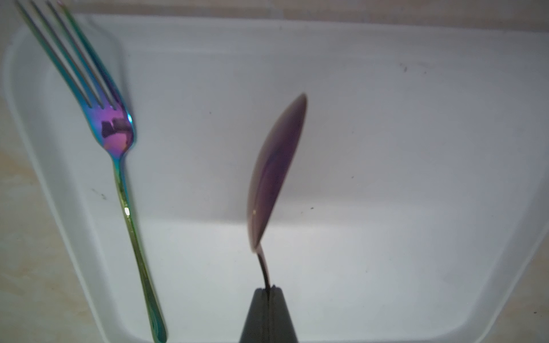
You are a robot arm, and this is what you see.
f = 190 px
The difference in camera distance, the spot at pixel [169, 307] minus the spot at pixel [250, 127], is 2 inches.
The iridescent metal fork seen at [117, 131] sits 4 inches from the camera.
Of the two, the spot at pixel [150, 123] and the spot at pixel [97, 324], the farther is the spot at pixel [97, 324].
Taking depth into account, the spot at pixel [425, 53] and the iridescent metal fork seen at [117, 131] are 7 inches apart.
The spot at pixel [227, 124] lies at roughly 4 inches from the camera.
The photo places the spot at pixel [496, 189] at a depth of 5 inches.
